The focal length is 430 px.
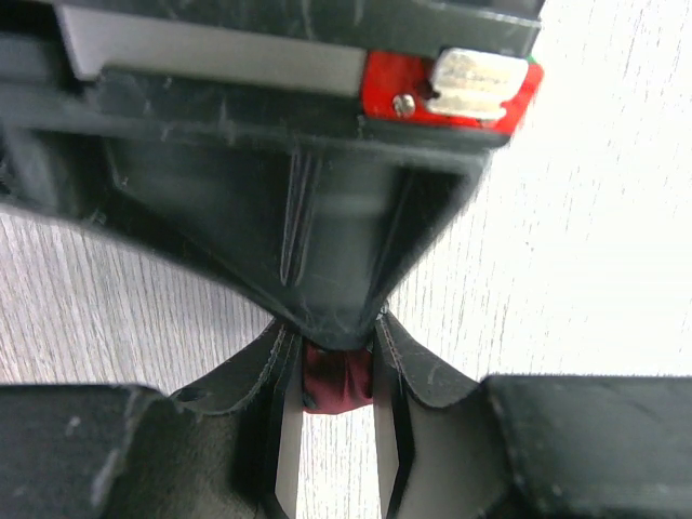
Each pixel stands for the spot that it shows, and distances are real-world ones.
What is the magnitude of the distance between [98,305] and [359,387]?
10.0 centimetres

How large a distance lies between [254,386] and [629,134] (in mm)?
154

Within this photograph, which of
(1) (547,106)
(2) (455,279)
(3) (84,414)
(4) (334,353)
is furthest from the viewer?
(2) (455,279)

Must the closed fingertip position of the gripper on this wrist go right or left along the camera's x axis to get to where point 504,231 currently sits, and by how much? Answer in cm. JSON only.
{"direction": "right", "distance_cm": 6.2}

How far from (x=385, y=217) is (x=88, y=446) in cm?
6.0

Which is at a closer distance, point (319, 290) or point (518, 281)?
point (319, 290)

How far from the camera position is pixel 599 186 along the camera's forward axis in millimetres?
156

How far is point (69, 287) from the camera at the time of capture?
149 mm

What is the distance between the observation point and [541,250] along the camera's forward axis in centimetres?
16.2

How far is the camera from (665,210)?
162 millimetres

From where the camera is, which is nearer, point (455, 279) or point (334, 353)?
point (334, 353)

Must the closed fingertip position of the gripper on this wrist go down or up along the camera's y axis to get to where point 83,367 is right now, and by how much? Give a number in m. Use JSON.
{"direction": "down", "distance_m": 0.022}

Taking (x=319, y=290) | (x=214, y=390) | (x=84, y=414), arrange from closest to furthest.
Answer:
1. (x=84, y=414)
2. (x=214, y=390)
3. (x=319, y=290)

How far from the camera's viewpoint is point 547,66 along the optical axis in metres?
0.14

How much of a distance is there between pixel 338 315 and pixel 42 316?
0.12 metres

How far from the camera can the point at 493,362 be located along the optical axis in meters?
0.18

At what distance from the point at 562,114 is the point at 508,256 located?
0.05 metres

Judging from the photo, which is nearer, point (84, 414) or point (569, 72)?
point (84, 414)

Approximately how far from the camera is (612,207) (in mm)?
159

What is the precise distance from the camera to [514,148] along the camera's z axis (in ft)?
0.48

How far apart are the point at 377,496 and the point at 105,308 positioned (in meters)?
0.15

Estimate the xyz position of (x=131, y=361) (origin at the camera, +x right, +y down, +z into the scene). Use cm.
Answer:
(-8.3, 3.8, 16.2)

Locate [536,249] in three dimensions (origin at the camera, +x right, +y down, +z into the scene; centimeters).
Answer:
(7.3, -0.5, 16.2)

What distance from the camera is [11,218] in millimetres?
138

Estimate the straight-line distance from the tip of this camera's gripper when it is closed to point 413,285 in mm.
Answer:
33

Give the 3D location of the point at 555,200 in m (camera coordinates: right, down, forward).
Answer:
(0.077, -0.023, 0.156)

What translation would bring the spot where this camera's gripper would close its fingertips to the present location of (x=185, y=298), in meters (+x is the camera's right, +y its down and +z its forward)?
(-0.056, -0.005, 0.006)
